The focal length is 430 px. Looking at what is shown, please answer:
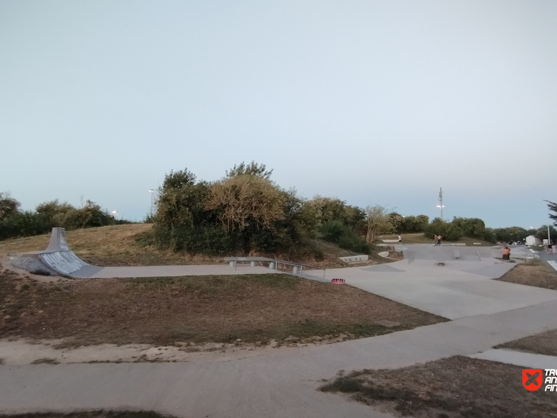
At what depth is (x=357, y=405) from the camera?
4.66 m

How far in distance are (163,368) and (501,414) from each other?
4.01m

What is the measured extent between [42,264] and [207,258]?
25.5ft

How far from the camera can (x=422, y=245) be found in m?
40.4

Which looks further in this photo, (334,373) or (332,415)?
(334,373)

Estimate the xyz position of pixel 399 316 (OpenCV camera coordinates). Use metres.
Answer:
(2.82, 2.53, 10.33)

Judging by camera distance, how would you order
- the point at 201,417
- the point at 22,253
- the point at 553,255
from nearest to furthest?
the point at 201,417 < the point at 22,253 < the point at 553,255

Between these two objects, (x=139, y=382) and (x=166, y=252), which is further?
(x=166, y=252)

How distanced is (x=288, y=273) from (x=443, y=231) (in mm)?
39649

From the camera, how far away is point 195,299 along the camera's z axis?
10958 millimetres

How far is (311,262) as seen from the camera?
68.2 ft

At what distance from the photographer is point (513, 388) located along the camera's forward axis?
535 cm

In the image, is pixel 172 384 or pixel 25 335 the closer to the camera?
pixel 172 384

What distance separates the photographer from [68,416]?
165 inches

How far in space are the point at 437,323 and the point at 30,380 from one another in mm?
7896

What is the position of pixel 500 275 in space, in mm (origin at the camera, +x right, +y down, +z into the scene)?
(9382, 2815, 19084)

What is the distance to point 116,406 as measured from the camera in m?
4.46

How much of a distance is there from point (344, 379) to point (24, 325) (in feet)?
21.5

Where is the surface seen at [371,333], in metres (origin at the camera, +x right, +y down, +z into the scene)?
(1.79, 2.42, 8.51)

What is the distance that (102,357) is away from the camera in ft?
20.8

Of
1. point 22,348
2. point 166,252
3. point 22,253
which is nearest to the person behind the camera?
point 22,348

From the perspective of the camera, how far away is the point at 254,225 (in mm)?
20677

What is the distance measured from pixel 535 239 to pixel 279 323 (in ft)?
242
